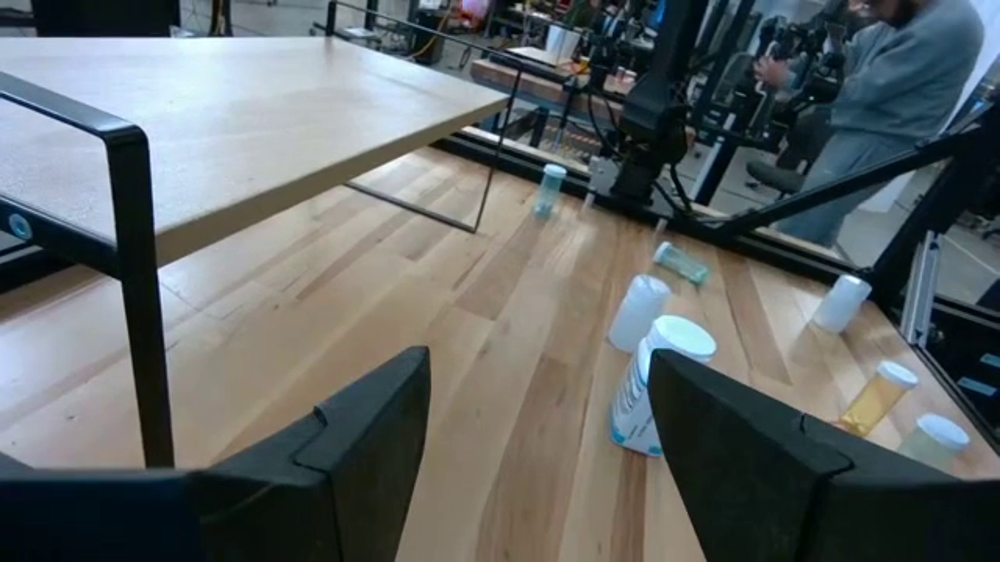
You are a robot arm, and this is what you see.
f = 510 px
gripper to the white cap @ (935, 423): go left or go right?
right
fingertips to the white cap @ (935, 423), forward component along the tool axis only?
approximately 19 centimeters
